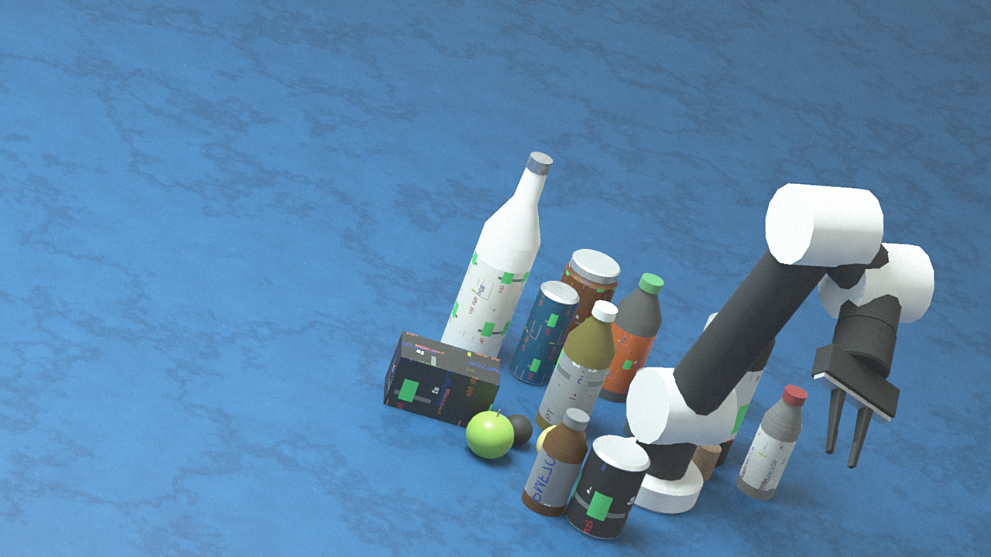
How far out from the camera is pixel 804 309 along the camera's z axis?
16.413 feet

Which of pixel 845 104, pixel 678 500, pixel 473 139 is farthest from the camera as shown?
pixel 845 104

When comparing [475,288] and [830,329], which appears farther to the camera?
[830,329]

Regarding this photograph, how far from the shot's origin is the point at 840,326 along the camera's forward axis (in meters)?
4.138

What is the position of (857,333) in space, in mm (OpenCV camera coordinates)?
(429, 65, 4116)

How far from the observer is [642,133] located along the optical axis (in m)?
5.351

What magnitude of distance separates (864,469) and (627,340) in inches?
15.05

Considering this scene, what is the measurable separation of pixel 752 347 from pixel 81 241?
891mm

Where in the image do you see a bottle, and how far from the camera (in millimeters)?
(773, 445), 4434 millimeters

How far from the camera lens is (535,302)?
450.1cm

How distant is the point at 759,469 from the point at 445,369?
17.19 inches

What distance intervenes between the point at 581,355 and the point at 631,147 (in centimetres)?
96.2

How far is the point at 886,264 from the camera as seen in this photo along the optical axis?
13.610ft

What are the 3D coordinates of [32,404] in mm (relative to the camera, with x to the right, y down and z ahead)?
(-545, 148, 4094)

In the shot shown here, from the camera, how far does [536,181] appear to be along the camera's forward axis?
441.9cm

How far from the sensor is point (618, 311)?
4528 millimetres

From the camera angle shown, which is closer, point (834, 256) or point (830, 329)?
point (834, 256)

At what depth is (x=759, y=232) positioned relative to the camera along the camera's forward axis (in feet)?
16.990

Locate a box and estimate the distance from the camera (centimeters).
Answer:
[440,380], 434.8 centimeters
